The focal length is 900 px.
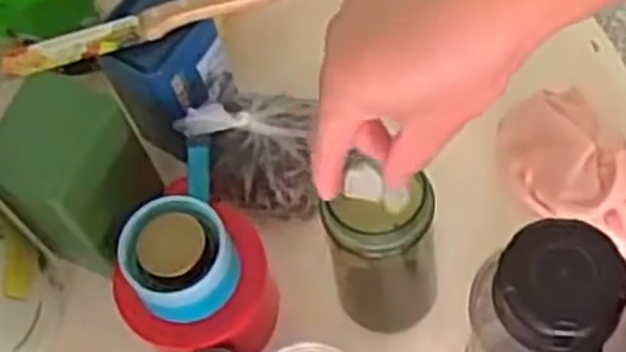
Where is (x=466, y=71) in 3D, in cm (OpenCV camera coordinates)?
(6.8, -4.7, 39.9)

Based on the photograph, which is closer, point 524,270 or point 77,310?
point 524,270

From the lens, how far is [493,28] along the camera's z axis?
38.9 cm

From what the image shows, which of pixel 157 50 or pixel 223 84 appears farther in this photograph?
pixel 223 84

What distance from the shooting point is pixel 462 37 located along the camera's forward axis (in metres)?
0.393

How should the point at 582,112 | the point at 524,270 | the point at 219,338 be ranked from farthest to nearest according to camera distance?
the point at 582,112, the point at 219,338, the point at 524,270

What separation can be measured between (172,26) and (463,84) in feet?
0.939

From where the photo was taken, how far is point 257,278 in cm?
61.2

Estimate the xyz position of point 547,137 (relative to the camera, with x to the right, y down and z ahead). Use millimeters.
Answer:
(177, -29, 680)

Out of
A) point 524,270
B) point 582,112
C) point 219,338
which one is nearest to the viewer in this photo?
point 524,270

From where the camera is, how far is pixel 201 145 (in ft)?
2.118

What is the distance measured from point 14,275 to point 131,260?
0.097 meters

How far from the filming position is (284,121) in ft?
2.201

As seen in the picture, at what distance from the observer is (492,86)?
1.320 ft

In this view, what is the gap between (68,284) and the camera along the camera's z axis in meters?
0.688

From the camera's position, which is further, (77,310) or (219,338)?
(77,310)

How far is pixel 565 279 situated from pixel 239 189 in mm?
294

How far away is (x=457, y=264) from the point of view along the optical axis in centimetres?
64.3

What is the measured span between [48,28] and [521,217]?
39.5 centimetres

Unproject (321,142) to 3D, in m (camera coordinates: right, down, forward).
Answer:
(0.004, -0.016, 0.447)

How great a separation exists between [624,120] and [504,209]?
0.401ft

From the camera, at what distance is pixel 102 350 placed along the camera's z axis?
67.1 cm

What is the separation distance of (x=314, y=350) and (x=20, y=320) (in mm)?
218
